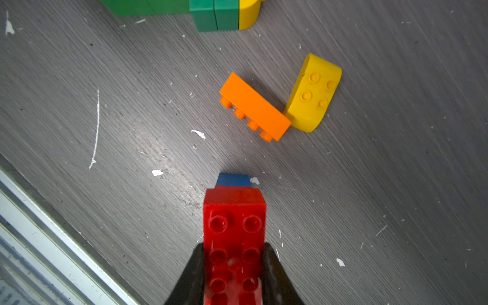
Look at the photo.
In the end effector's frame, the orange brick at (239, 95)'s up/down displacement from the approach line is 6.5 cm up.
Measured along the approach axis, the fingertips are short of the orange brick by 8.1 cm.
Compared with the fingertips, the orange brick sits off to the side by 0.2 cm right.
